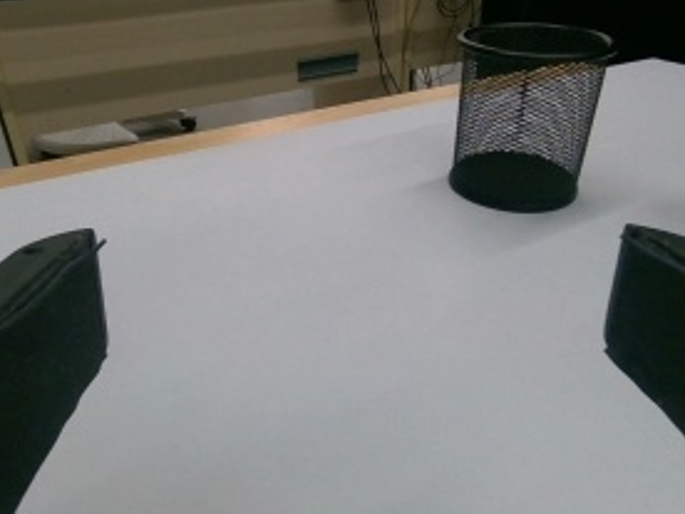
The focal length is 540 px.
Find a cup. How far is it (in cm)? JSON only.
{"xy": [529, 115], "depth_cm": 30.8}
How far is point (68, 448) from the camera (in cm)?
19.3
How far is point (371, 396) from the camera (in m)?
0.210
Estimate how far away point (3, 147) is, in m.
1.289
